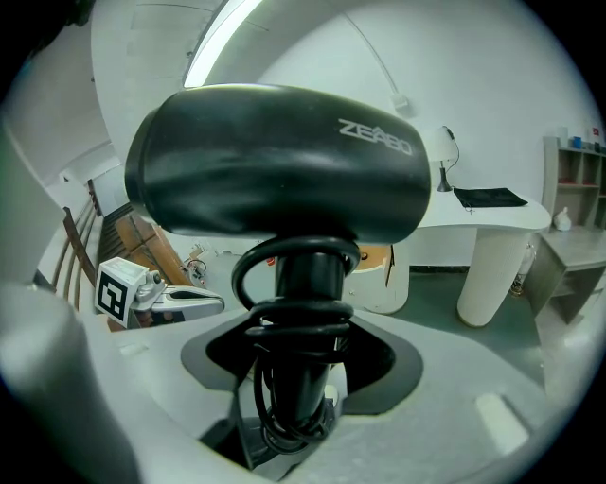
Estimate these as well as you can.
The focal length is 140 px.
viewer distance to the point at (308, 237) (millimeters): 81
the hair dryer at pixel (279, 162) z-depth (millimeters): 61
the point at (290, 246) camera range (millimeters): 80
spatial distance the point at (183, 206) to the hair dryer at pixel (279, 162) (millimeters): 58
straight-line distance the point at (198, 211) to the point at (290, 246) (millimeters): 55
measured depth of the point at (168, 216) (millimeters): 67
